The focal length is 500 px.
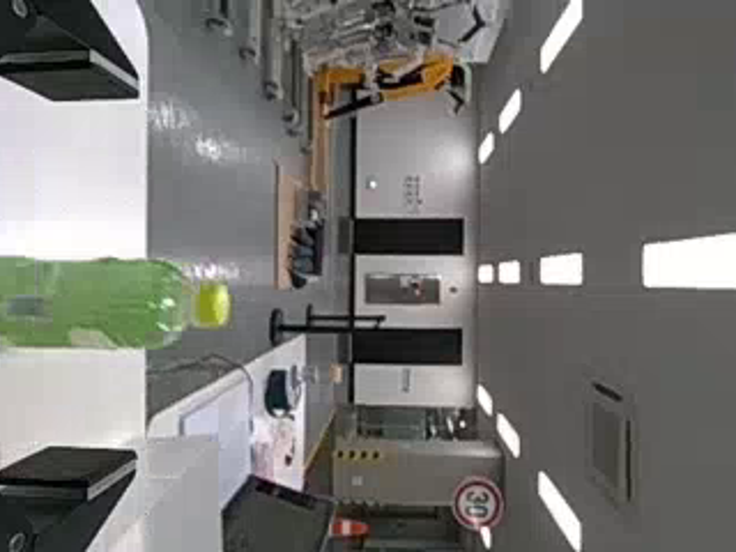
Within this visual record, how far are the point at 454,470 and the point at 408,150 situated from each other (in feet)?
15.708

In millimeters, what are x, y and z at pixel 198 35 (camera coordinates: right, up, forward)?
(-870, 1240, 2557)

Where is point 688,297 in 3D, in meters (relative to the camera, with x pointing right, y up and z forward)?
(1.741, -0.119, 2.658)

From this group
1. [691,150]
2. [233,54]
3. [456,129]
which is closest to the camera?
[691,150]

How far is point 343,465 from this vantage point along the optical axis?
670.5 cm

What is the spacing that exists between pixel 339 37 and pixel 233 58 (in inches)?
44.69

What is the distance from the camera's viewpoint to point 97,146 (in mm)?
445

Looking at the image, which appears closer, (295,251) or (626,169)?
(626,169)

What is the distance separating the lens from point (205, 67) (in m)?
2.653

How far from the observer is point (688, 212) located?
2.667m

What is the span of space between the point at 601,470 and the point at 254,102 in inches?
145.40

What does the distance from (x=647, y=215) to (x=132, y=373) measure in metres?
3.290

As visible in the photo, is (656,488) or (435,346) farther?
(435,346)

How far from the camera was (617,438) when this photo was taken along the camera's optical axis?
3439 mm

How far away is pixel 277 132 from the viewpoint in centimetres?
406.1

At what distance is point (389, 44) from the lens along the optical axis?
3.724 meters

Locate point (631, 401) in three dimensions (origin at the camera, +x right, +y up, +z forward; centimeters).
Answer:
(174.4, -83.2, 325.7)

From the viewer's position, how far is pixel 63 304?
308 mm

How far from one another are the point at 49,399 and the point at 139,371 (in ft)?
0.454

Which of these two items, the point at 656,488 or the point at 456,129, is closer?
the point at 656,488

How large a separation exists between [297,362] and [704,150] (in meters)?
2.341

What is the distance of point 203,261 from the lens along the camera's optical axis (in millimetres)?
2684

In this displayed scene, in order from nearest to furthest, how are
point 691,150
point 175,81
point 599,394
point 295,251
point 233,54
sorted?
point 175,81 → point 691,150 → point 233,54 → point 599,394 → point 295,251
